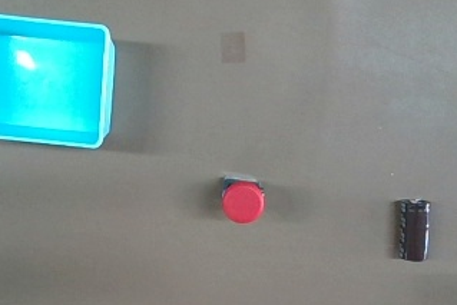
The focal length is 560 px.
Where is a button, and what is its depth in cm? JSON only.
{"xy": [242, 202], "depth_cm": 51.5}
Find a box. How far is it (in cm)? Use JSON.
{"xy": [25, 76], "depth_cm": 56.2}
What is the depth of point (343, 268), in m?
0.601
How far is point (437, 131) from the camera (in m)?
0.577
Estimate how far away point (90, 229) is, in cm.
58.8
